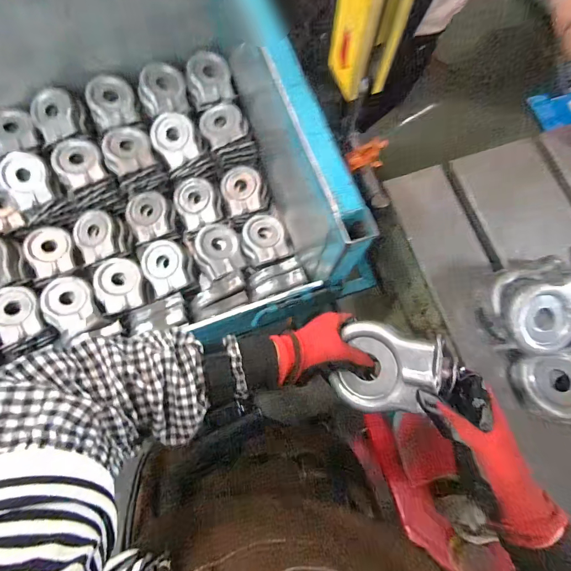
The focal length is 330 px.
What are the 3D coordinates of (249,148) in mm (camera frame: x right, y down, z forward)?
(-81, -314, 753)

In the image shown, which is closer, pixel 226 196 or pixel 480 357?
pixel 480 357

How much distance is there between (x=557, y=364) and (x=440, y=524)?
29.9 cm

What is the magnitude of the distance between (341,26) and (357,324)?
35.7 cm

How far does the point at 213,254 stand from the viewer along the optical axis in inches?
28.56

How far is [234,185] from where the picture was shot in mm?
782

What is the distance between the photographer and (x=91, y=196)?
2.370ft

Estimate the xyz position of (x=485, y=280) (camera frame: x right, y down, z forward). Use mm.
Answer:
(320, -8, 526)

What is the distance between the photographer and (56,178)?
736 mm

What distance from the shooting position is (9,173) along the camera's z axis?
0.69 m

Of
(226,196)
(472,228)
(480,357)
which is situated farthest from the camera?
(226,196)

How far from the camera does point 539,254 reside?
1.684 ft

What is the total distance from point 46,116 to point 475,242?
914 millimetres

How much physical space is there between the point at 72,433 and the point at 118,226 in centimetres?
61.9

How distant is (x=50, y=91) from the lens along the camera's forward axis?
28.20 inches

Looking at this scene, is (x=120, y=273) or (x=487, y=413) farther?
(x=120, y=273)

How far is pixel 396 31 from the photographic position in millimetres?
363

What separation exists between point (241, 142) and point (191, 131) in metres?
0.11

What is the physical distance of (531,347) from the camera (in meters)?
0.44

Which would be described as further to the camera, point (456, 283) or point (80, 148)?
point (80, 148)

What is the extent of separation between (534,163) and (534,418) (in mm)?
414

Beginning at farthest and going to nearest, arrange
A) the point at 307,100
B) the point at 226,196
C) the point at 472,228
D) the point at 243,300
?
the point at 226,196
the point at 243,300
the point at 472,228
the point at 307,100

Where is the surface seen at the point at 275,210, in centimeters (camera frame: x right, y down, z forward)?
(-2.5, -19.0, 83.5)
